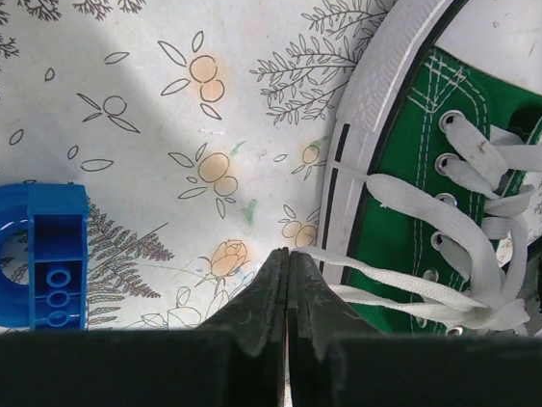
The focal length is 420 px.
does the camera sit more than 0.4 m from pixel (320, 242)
no
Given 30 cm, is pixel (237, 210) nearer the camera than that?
yes
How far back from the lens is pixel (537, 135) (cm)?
approximately 16.2 cm
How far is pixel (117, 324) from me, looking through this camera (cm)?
approximately 17.5 cm
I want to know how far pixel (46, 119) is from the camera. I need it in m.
approximately 0.131 m
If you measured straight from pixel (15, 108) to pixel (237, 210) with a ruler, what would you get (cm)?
approximately 8.4 cm
